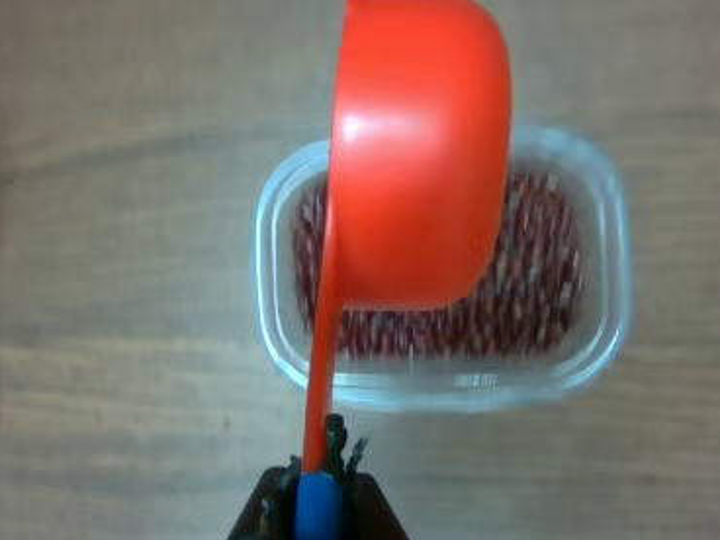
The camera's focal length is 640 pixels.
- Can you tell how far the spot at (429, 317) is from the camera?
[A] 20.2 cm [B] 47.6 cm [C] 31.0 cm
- C
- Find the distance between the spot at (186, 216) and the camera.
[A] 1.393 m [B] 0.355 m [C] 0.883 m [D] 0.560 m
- B
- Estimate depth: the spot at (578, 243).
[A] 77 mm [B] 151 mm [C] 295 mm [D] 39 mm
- C
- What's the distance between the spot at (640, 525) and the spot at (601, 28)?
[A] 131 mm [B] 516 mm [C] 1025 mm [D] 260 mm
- D
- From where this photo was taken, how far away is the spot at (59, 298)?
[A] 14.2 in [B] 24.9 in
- A
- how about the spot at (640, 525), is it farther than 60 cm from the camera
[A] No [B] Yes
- A
